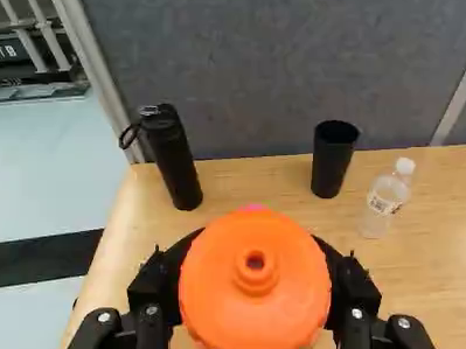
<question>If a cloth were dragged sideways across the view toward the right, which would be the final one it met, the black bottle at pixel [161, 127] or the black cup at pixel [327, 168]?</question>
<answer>the black cup</answer>
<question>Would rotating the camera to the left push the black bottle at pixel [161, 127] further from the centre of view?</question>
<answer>no</answer>
